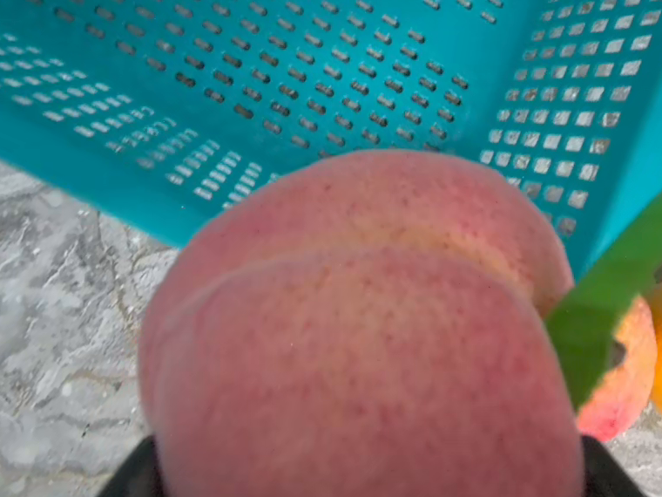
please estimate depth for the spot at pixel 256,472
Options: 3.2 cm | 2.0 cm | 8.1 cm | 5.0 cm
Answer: 8.1 cm
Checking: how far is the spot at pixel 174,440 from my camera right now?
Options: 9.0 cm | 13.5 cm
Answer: 9.0 cm
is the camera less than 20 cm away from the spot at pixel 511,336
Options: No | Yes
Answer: Yes
